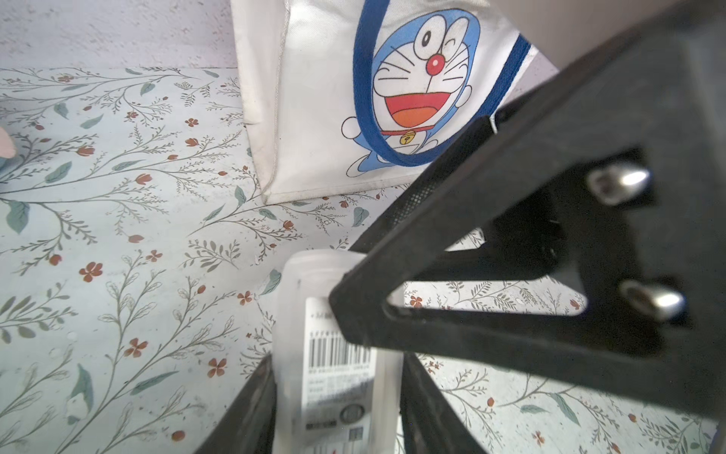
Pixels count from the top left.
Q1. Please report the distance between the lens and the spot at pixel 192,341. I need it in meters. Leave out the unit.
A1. 0.203

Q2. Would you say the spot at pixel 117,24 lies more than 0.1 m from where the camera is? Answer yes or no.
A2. yes

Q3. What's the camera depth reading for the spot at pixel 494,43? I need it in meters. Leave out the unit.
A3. 0.239

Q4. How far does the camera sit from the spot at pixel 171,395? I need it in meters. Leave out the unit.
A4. 0.181

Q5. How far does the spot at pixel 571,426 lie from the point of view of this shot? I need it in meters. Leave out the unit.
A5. 0.227

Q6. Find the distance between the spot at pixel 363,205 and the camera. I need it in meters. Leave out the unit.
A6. 0.325

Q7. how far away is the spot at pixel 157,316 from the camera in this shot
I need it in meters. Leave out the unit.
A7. 0.207

